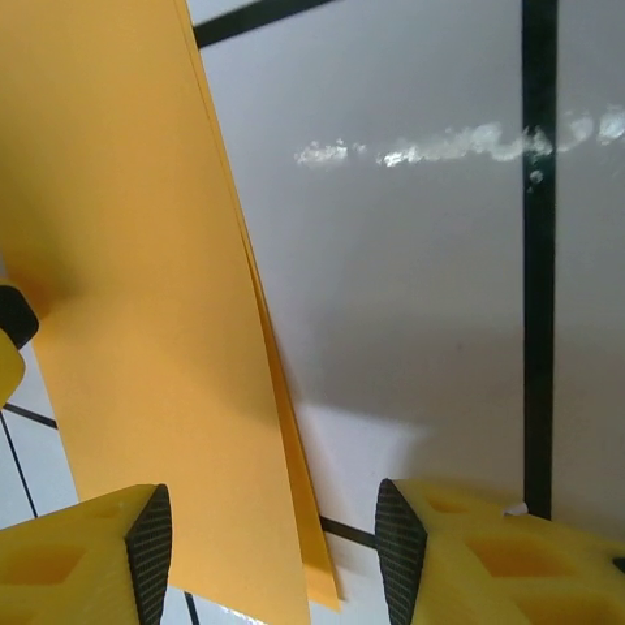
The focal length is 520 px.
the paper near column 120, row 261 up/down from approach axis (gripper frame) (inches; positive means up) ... 1.1
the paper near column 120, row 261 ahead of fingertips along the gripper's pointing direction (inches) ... 2.0
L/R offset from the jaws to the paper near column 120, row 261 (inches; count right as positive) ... -1.5
